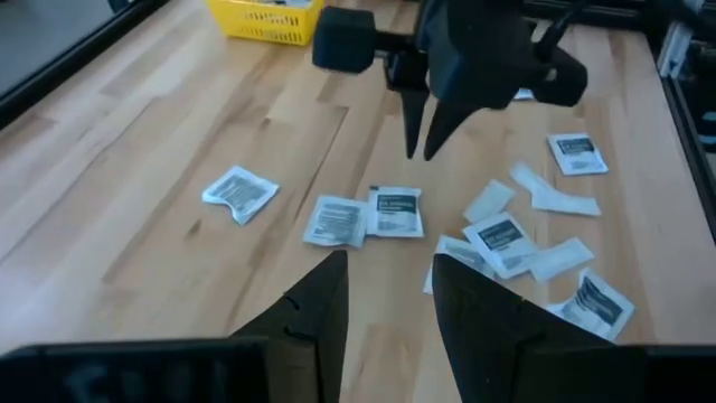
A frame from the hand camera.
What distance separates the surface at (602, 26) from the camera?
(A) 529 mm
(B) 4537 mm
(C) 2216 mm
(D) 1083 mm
(A)
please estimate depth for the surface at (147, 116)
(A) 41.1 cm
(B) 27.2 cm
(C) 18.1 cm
(A)
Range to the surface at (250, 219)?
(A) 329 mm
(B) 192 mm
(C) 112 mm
(A)
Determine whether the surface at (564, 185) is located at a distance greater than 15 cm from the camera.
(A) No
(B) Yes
(B)
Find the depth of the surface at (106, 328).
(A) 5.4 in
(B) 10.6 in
(B)
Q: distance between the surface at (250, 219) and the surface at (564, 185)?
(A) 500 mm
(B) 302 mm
(B)
